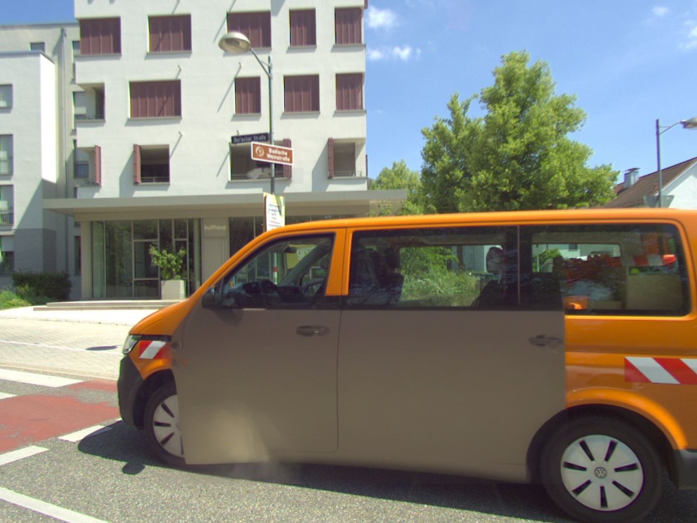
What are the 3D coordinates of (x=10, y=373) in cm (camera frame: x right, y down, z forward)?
(-528, 170, 788)

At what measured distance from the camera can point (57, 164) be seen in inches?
1220

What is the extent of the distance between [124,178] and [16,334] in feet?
38.4

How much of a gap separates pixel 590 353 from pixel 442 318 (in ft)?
2.86

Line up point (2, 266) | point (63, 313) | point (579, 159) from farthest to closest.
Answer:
point (2, 266) → point (579, 159) → point (63, 313)

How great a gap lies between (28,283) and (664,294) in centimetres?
2821

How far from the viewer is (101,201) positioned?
70.4 ft

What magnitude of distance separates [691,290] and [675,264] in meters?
0.88

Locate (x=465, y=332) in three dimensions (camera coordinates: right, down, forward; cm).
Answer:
(74, 44, 338)

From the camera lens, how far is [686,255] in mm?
4273

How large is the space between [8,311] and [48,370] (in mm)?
15087

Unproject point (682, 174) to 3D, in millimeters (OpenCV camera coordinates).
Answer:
(25988, -6518, 43161)

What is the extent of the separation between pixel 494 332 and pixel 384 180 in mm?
60377

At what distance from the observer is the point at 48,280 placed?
82.7 feet

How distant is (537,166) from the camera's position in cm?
2881

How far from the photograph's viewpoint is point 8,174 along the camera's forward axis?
2970 cm

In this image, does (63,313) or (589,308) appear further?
(63,313)

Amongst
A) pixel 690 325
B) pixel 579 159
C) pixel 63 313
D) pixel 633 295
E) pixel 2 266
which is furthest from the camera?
pixel 2 266

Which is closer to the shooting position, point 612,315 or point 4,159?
point 612,315

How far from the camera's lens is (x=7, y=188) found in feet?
97.3

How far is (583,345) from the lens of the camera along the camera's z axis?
3.22 metres

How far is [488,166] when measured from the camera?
28513 millimetres
